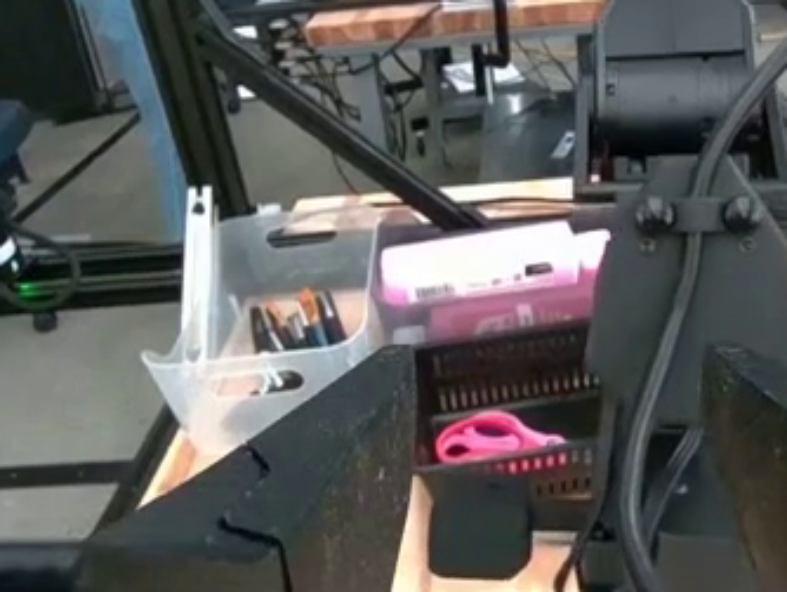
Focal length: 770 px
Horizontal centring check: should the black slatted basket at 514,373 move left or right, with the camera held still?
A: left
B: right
A
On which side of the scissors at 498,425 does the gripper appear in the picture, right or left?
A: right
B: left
A
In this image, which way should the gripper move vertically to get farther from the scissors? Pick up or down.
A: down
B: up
B
